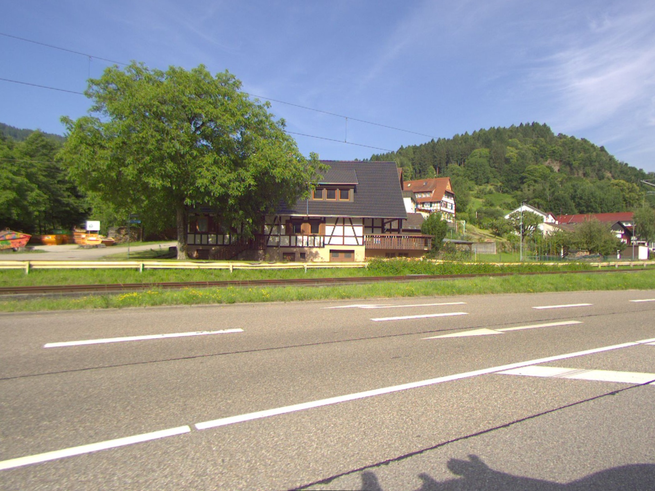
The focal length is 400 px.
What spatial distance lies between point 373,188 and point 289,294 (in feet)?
85.0

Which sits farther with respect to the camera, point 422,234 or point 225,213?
point 422,234

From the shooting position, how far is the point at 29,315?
7.86 metres

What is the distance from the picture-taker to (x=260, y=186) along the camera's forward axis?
1087 inches

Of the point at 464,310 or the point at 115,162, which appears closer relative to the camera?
the point at 464,310

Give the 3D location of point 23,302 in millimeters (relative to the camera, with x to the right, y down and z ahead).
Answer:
(-6366, 1142, 8424)

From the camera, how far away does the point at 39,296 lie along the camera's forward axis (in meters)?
9.40

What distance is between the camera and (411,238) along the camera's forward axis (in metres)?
34.3

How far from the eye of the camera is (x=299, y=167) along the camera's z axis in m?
27.8

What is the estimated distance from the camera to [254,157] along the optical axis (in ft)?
78.5

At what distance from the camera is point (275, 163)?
24.5m

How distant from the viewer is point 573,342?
673 centimetres

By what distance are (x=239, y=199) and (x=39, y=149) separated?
174 ft

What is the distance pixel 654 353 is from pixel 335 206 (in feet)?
93.7

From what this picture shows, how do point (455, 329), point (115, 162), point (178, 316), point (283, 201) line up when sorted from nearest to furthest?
1. point (455, 329)
2. point (178, 316)
3. point (115, 162)
4. point (283, 201)

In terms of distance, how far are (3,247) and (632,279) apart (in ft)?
151

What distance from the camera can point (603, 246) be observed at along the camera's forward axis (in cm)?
6017

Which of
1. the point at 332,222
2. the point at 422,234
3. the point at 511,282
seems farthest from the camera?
the point at 422,234

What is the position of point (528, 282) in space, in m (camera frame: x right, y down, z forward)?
(8.12, 1.43, 16.28)

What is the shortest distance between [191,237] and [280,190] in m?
10.6

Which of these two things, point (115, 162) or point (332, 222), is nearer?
point (115, 162)

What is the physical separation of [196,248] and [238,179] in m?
11.0

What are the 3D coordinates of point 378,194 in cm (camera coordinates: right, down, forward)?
(448, -431, 3518)
